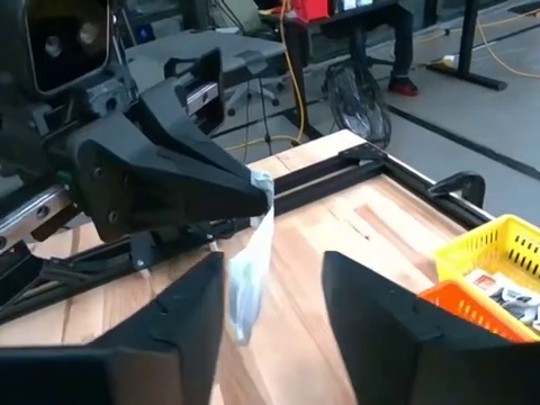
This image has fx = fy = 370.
How far ahead along the tool axis is the yellow basket at (x=505, y=248) from the TCP, in inches? A rough figure will do.
11 inches
How far do the fingertips need to slide left or right to match up with the orange basket at (x=448, y=296), in inches? A rough figure will do.
7 inches right
How far is it, along the gripper's heading, from the fingertips to the orange basket at (x=448, y=296), in inches? A rough figure will do.
8 inches
Lateral shift needed to align the end effector with the yellow basket at (x=505, y=248), in inches? A rough figure will do.
11 inches right
